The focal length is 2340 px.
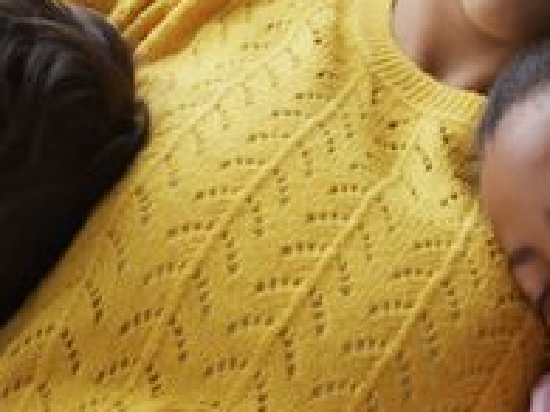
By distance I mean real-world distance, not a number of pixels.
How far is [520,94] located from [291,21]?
0.21m

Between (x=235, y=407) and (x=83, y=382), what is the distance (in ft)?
0.31

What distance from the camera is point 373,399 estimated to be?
1386 millimetres

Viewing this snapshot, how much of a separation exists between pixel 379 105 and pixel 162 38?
162mm

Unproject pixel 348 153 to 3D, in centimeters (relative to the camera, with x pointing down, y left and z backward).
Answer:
(-3, -5, -147)

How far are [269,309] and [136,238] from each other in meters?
0.09

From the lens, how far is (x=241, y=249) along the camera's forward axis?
142 centimetres

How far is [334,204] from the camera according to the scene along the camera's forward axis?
4.72ft

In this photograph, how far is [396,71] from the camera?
1.53 meters

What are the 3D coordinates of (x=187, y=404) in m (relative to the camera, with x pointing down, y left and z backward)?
(0.12, 0.05, -1.39)

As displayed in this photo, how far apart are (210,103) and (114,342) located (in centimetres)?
18

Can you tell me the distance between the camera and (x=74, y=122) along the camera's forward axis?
4.72 ft

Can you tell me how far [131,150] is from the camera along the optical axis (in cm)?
148

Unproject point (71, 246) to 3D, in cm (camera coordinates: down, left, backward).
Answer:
(2, 12, -145)

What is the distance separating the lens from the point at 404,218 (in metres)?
1.44

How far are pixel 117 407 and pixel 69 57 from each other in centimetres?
21

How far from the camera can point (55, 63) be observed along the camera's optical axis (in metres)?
1.42

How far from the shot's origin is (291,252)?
1.42m
